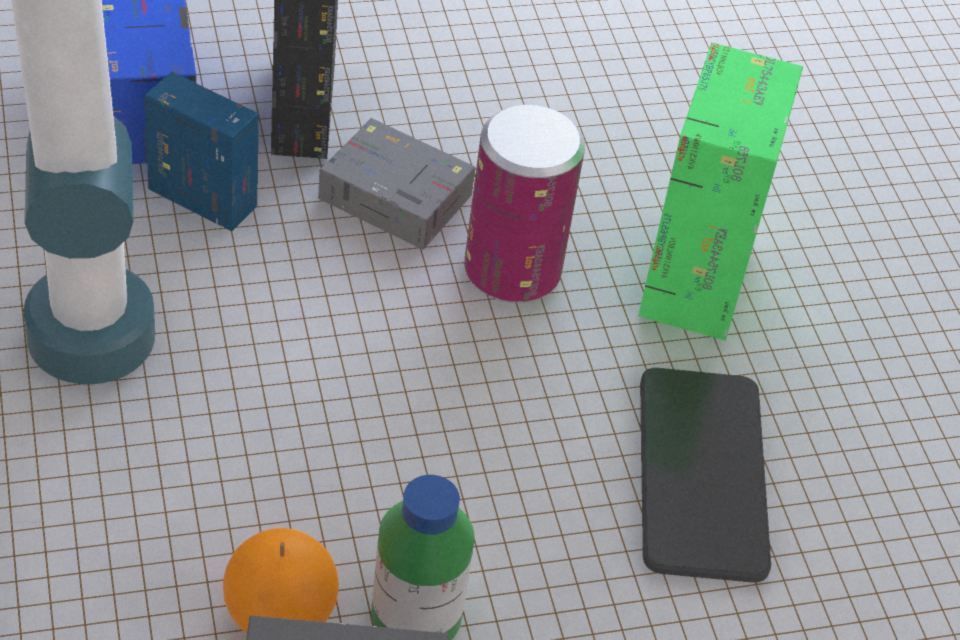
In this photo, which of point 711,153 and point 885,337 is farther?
point 885,337

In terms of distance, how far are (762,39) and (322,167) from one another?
392mm

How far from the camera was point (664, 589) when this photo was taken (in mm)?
1121

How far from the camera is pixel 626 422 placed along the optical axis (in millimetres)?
1204

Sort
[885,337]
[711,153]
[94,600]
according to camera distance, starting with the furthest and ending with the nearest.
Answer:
1. [885,337]
2. [711,153]
3. [94,600]

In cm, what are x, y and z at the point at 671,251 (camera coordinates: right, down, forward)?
(12.2, -4.4, 121.6)

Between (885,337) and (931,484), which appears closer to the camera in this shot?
(931,484)

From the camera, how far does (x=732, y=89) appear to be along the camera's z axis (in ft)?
3.878

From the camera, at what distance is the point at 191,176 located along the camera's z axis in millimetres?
1267

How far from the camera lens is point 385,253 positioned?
1.284m

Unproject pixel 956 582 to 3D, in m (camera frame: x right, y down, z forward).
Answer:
(0.285, 0.157, 1.145)

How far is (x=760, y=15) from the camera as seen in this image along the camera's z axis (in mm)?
1499

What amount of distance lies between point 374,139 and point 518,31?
198 millimetres

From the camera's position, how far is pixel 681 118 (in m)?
1.406

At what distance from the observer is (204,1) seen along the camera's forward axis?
144.4 cm

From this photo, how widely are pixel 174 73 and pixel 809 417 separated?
47.0 cm

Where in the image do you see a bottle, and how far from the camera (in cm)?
(423, 559), 101.6 cm

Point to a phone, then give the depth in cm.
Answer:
(703, 476), 117.0 cm

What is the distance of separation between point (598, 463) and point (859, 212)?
0.311 metres
